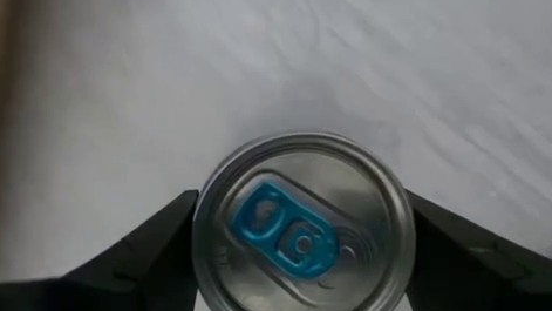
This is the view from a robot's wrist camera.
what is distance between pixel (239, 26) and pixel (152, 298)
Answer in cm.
Approx. 18 cm

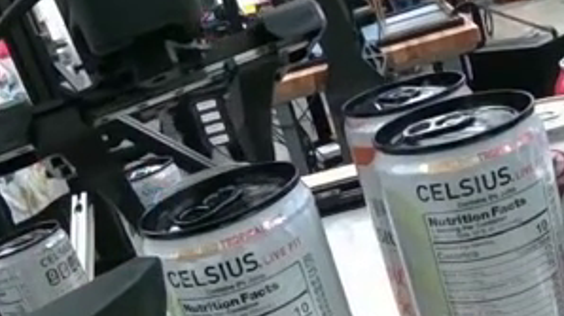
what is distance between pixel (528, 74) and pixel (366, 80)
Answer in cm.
Approx. 71 cm

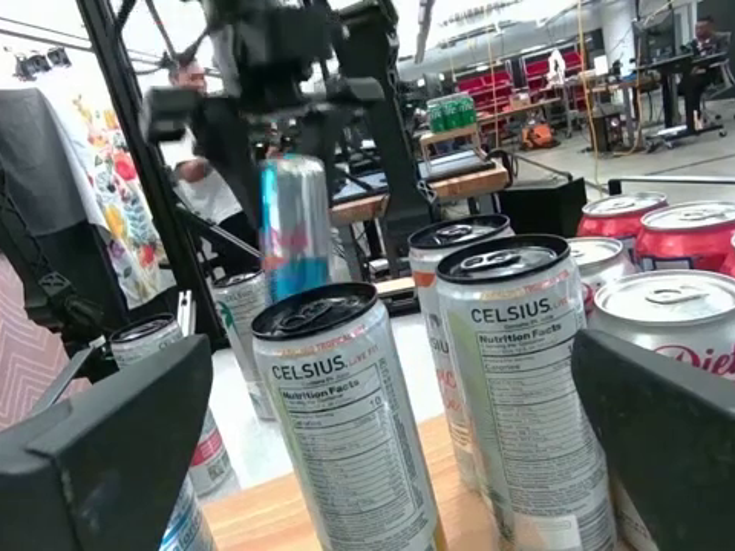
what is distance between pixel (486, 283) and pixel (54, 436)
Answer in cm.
Approx. 16 cm

